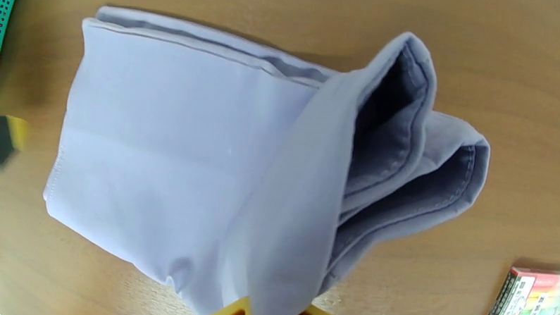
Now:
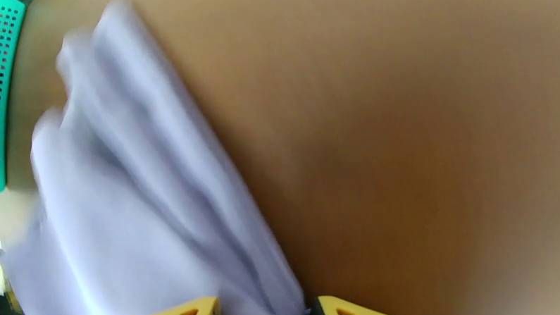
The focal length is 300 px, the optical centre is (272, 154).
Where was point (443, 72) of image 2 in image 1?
[284, 11]
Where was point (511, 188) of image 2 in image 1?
[313, 47]
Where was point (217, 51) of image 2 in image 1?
[198, 6]
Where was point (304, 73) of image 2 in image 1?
[233, 13]
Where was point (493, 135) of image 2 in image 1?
[303, 30]
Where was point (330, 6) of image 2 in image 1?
out of view
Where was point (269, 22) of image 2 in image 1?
out of view
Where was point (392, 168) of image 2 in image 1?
[264, 42]
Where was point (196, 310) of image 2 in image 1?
on the gripper
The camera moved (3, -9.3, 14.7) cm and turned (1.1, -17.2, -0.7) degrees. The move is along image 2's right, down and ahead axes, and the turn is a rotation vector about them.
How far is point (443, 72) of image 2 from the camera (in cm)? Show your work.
In image 1: (284, 11)
Lens distortion: too large to triangulate
Depth ≈ 7.4 cm
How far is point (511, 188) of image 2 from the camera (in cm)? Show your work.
In image 1: (313, 47)
Lens distortion: too large to triangulate
Depth ≈ 6.5 cm
